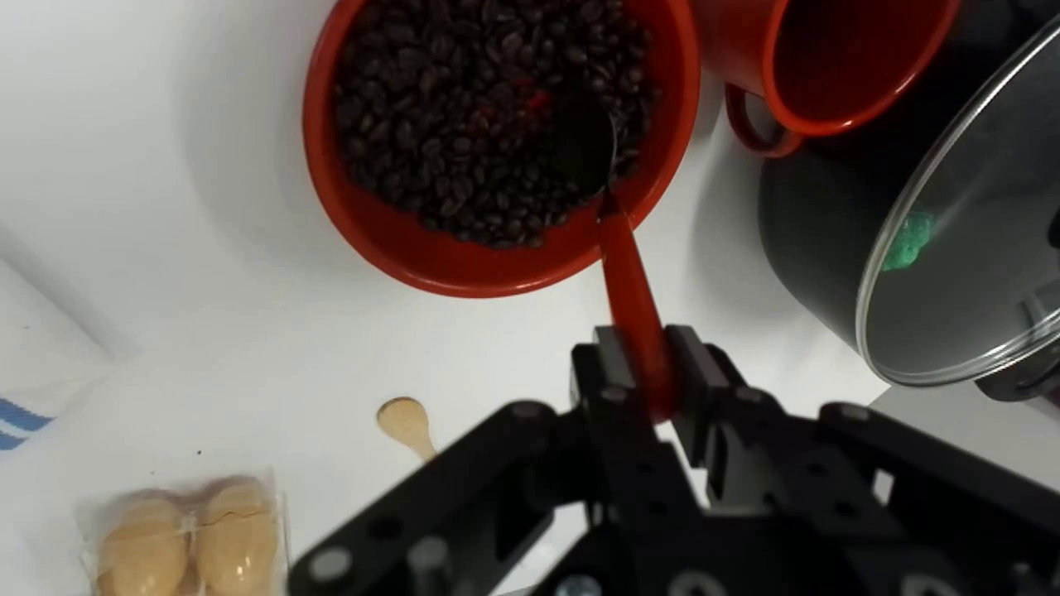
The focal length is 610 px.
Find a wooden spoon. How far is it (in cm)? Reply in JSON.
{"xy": [407, 421], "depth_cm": 38.9}
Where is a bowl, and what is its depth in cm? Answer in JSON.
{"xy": [489, 277], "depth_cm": 27.5}
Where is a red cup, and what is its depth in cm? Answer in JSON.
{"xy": [746, 50], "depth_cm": 23.7}
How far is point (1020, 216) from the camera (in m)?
0.293
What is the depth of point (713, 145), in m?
0.343
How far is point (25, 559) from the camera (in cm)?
35.7
